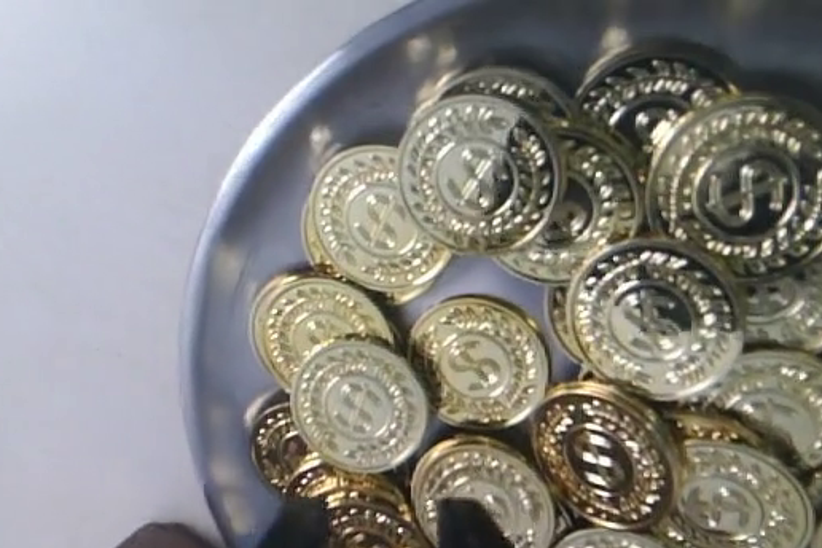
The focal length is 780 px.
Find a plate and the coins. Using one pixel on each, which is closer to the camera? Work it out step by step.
Plate: at (206, 367), depth ~ 19.7 cm
Coins: at (655, 316), depth ~ 15.6 cm
Depths: 15.6 < 19.7
Closer to the camera: coins
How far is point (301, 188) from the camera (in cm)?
17.5
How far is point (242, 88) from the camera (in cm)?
17.3
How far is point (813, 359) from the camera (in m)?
0.149
